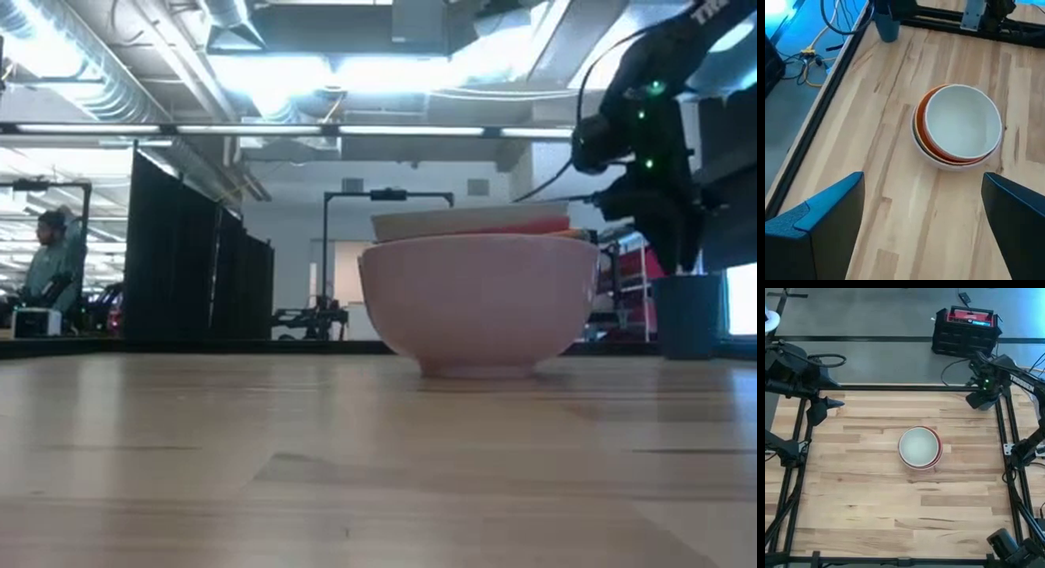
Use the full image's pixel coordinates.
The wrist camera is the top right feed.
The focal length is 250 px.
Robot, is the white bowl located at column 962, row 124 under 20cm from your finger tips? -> nope
